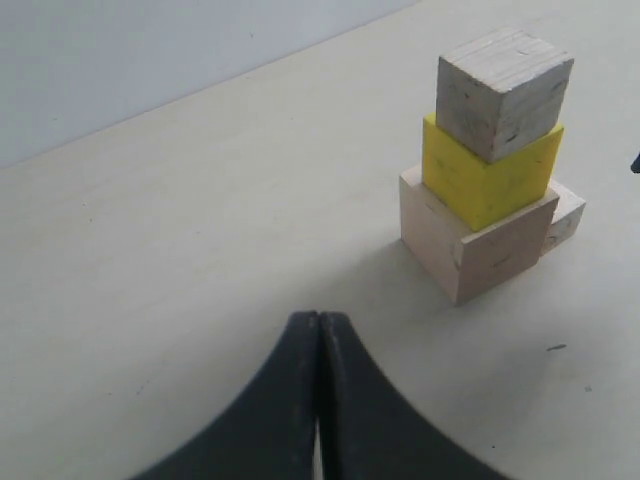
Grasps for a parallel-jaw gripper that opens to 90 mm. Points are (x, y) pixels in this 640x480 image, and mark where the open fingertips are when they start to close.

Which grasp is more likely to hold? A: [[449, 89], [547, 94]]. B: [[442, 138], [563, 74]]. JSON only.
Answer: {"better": "B", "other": "too_narrow"}

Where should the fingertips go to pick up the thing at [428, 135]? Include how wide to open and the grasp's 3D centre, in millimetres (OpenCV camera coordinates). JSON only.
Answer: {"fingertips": [[420, 88], [581, 95]], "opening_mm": 90, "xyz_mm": [106, -75, 294]}

